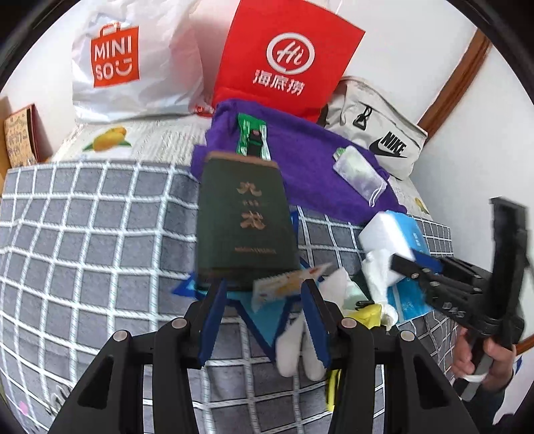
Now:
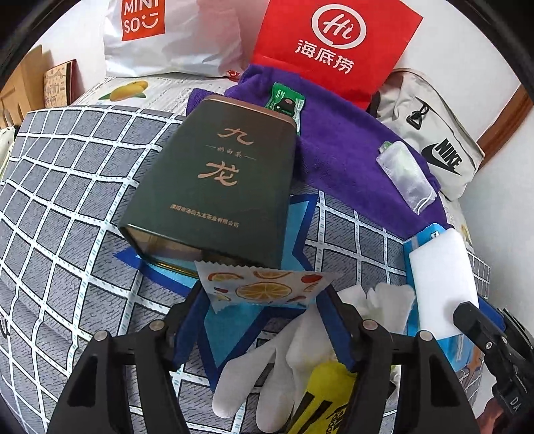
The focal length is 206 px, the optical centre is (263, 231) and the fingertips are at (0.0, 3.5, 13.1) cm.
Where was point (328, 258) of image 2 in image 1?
[316, 255]
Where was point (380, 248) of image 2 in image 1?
[349, 238]
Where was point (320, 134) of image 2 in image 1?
[287, 157]
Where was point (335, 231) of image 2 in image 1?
[315, 234]
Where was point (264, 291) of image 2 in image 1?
[287, 287]
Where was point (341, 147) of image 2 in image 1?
[304, 165]
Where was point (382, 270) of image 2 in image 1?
[355, 253]
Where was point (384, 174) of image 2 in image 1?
[341, 178]
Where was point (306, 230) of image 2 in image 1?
[297, 238]
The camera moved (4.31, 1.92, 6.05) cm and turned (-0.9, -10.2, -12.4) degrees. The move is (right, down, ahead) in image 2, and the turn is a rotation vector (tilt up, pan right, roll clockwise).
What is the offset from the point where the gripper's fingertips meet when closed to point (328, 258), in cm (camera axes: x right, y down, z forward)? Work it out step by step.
Match in image 1: (316, 255)
Lens distortion: small
With the camera's turn undone = (316, 255) rotated by (0.9, 10.2, 12.4) degrees = (350, 269)
Parallax in x = 350 - 328 = 22 px
Pixels from centre = 350 - 263 = 87 px
Depth = (focal length * move right - pixels from centre * move ahead) / parallax = (206 * 4.31 - 87 * 6.05) / 22 = (887.86 - 526.35) / 22 = 361.51 / 22 = 16.4 cm
Right of the camera ~ 5.5 cm
Down from the camera ~ 2.3 cm
Offset = (right, down, depth) - fingertips = (5.5, 2.3, 16.4) - (0.0, 3.5, 13.1) = (5.5, -1.2, 3.3) cm
Is that point where the fingertips would close? no
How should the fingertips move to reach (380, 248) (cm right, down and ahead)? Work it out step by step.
Match in image 1: (349, 238)
Lens distortion: too large to triangulate
Depth by eye ~ 19.1 cm
Right of the camera ~ 12.3 cm
Down from the camera ~ 1.8 cm
Offset = (right, down, depth) - fingertips = (12.3, 1.8, 19.1) - (0.0, 3.5, 13.1) = (12.3, -1.7, 6.0) cm
Is that point where the fingertips would close? no
